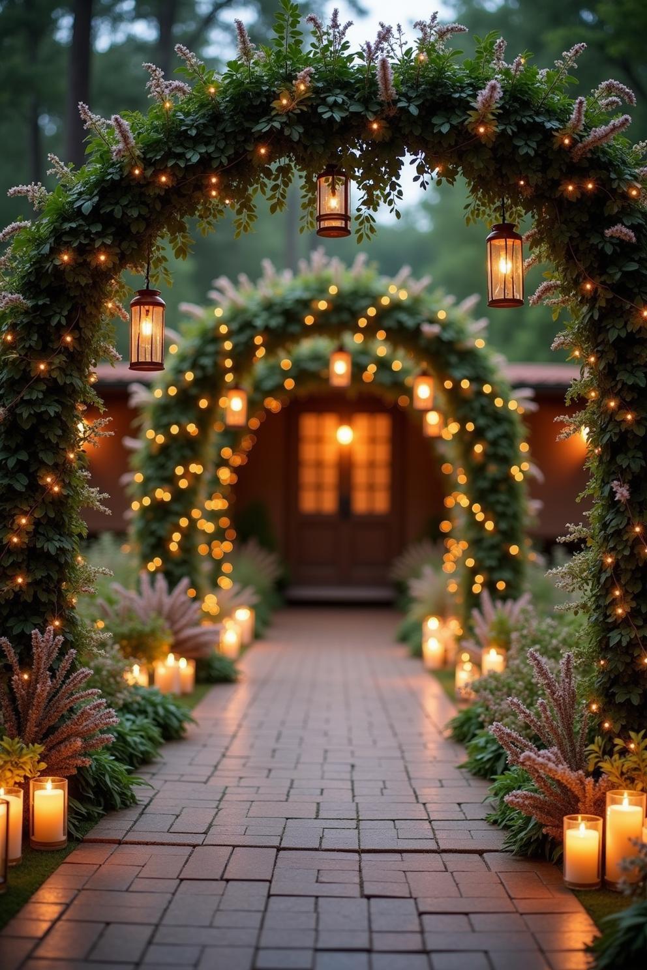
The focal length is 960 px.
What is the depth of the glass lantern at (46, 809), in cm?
446.1
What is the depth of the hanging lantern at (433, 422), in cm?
1099.2
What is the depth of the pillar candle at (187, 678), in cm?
814.8
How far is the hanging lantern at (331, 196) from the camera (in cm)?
486.3
